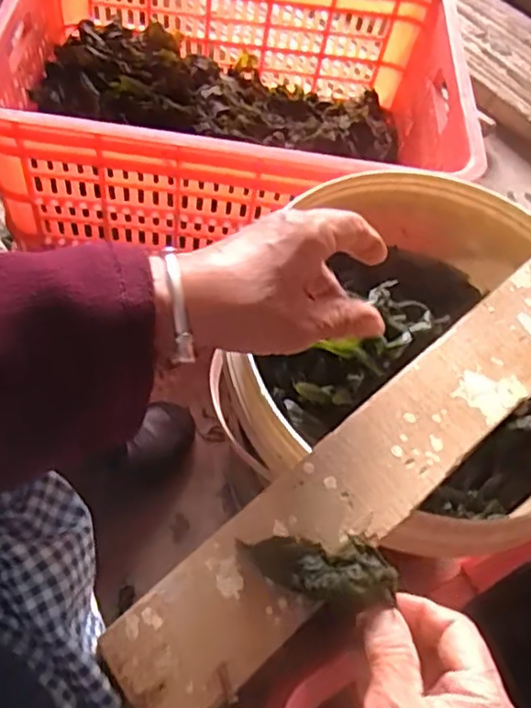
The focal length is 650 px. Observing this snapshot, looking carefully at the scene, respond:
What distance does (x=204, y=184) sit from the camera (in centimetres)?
69.1

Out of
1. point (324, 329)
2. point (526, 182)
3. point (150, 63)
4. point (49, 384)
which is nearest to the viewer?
point (49, 384)

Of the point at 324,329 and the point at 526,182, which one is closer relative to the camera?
the point at 324,329

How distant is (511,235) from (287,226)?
354 millimetres

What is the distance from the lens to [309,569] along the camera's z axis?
0.368 meters

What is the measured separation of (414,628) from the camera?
0.361 m

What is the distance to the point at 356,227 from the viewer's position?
36.2 centimetres

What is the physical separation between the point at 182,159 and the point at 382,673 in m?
0.482

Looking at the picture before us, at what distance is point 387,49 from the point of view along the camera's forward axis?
2.946 feet

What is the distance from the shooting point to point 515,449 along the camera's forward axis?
0.608 meters

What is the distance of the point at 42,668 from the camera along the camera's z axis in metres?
0.344

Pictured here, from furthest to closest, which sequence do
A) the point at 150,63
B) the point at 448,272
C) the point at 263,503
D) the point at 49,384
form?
the point at 150,63, the point at 448,272, the point at 263,503, the point at 49,384

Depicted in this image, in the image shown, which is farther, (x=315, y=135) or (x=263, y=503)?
(x=315, y=135)

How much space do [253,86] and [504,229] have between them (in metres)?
0.498

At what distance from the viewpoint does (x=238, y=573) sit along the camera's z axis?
0.379m

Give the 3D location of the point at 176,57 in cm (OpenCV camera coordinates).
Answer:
(-12.3, -41.3, 85.4)

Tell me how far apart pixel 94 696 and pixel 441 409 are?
0.838 feet

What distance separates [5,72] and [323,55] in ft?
1.526

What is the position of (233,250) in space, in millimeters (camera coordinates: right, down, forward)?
(-17, -55, 336)

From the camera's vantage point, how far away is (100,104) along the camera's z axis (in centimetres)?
79.4

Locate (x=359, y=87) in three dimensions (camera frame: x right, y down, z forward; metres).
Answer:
(0.147, -0.412, 0.971)

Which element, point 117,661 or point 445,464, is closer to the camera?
point 117,661

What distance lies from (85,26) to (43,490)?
29.63 inches
